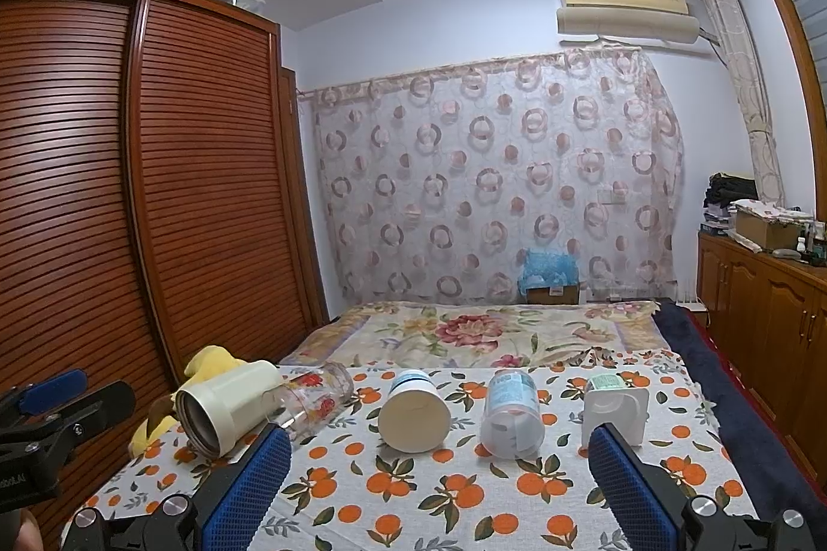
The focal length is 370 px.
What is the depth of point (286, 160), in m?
1.357
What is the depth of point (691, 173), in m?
1.720
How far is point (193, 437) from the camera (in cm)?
37.1
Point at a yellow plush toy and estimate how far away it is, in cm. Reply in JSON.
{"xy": [213, 361], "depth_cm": 71.4}
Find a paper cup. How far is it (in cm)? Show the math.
Position in the image: (412, 417)
Edges: (386, 401), (449, 427)
Size in pixels = √((449 - 386)² + (427 - 401)²) = 68 px
True size ≈ 6.7 cm
Distance from the camera = focal length × true size / size in pixels = 370 × 6.7 / 68 = 36.5 cm
